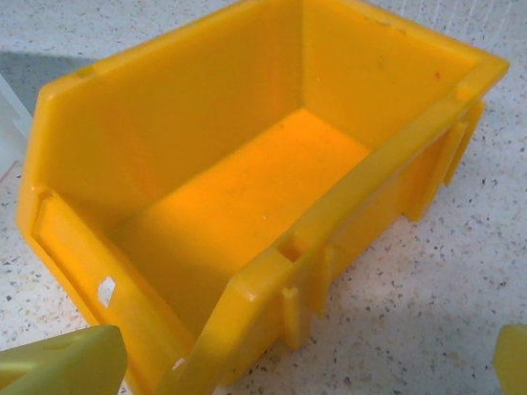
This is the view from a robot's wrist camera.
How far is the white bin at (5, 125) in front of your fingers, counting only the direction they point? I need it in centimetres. 13 cm
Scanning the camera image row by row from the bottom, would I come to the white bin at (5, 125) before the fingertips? No
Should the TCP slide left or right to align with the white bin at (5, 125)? Left
